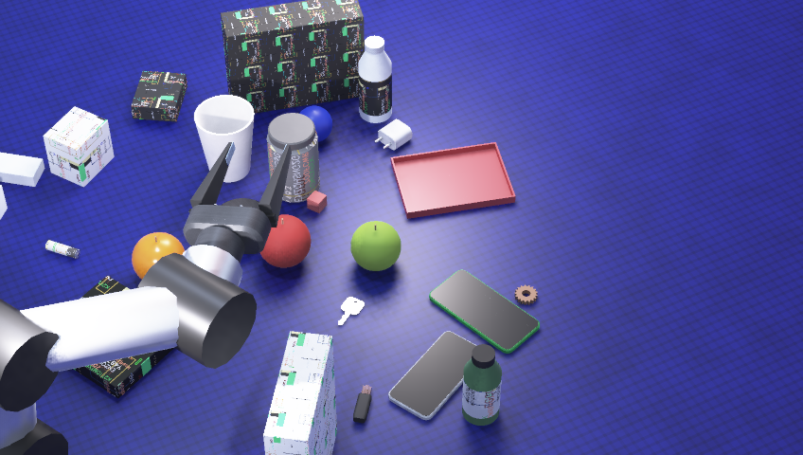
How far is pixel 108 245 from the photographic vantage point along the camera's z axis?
2419 millimetres

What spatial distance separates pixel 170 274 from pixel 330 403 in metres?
0.297

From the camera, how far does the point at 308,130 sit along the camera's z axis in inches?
94.82

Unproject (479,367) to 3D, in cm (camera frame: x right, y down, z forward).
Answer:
(10.0, 17.9, 211.9)

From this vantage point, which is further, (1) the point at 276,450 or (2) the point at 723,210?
(2) the point at 723,210

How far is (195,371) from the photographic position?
2.255m

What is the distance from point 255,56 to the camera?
2.534m

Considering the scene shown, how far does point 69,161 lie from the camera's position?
247.6cm

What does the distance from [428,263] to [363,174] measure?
0.207 meters

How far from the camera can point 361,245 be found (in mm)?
2341

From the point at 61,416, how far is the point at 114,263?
279mm

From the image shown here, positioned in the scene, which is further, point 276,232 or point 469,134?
point 469,134

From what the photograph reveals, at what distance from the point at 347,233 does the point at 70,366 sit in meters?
0.665

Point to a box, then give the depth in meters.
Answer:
(79, 146), 2.451 meters

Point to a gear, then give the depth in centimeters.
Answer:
(524, 299), 233.5 centimeters

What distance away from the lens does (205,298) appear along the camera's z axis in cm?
189.2

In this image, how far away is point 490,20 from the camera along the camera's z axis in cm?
277.7

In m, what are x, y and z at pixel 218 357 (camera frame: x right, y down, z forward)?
(-0.214, 0.152, 1.927)
